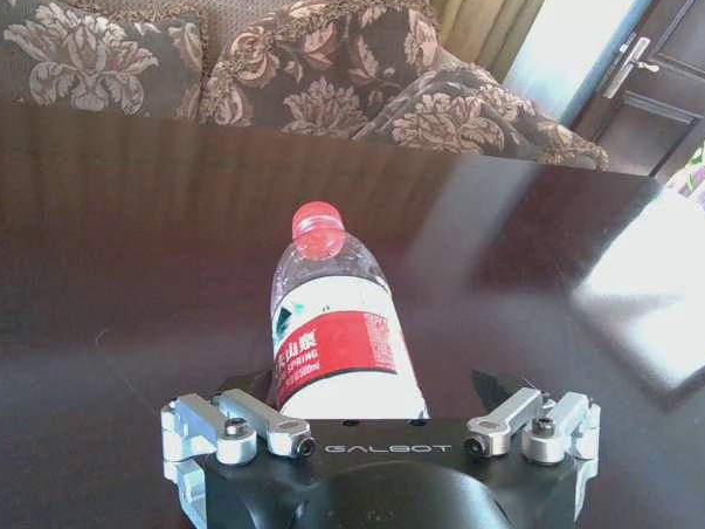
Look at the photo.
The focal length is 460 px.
The camera sees the point at (35, 215) at a depth of 26.6 cm.
The point at (132, 134) lies at roughly 36.6 cm from the camera.
The point at (399, 39) is at a depth of 142.7 cm.
The camera sees the point at (560, 335) at a depth of 36.1 cm.
When the point at (663, 135) and the point at (296, 111) are compared by distance to the camera, the closer is the point at (296, 111).
The camera's distance to the point at (679, 276) comes out to 53.5 cm.
